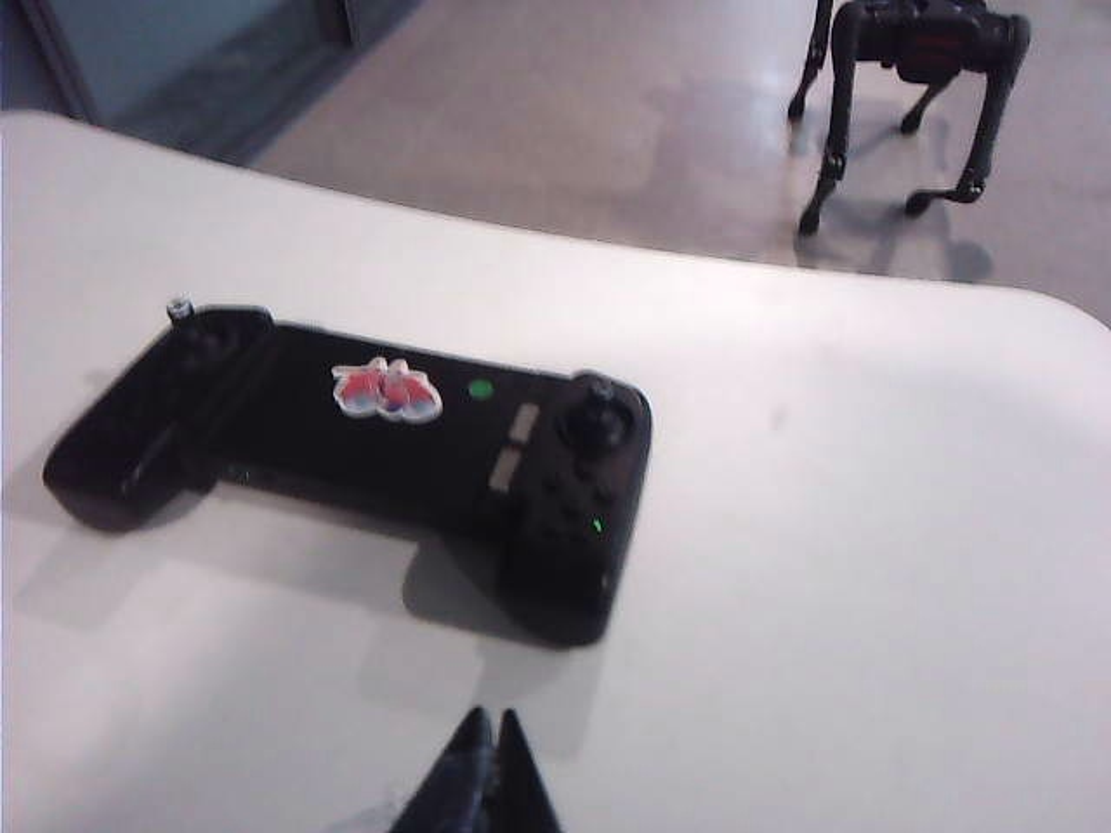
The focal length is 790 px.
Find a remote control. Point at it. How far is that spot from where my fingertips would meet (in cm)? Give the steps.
Where the fingertips would meet: at (491, 721), depth ≈ 9.6 cm
Remote control: at (374, 459), depth ≈ 30.2 cm
Ahead = object depth - fingertip depth = 30.2 - 9.6 = 20.6 cm
Right of the fingertips ≈ -6.4 cm
Down from the fingertips ≈ -2.0 cm
Distance = √(ahead² + right² + down²) = √(20.6² + (-6.4)² + (-2.0)²) = 21.7 cm
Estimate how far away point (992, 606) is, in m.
0.290
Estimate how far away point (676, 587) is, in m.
0.297
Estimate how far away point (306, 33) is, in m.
2.011
